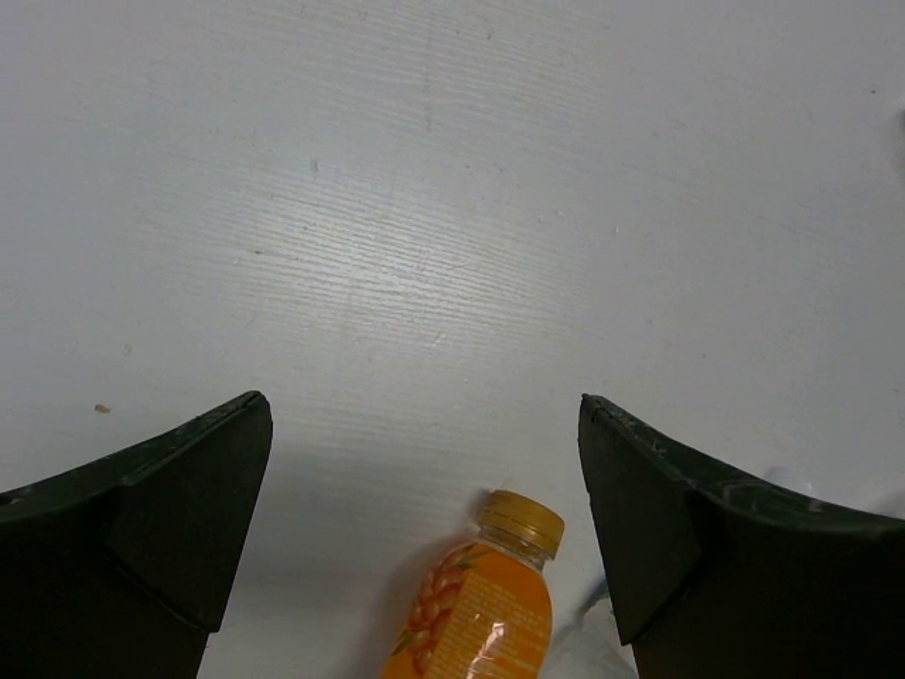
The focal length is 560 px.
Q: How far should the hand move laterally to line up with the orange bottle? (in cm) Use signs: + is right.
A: +2.1
